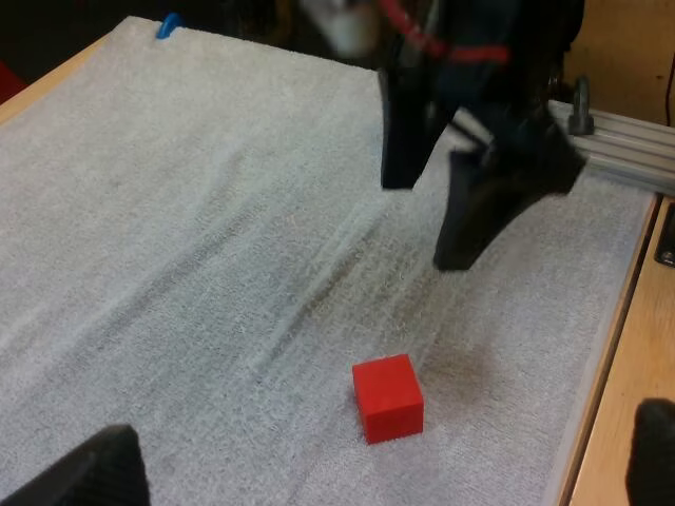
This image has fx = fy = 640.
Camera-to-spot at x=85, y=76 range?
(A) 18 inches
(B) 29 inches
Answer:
B
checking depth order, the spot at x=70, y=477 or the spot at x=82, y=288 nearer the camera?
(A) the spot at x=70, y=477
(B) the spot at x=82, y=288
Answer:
A
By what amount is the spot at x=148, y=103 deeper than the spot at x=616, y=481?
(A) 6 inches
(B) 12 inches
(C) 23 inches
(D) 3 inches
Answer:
B
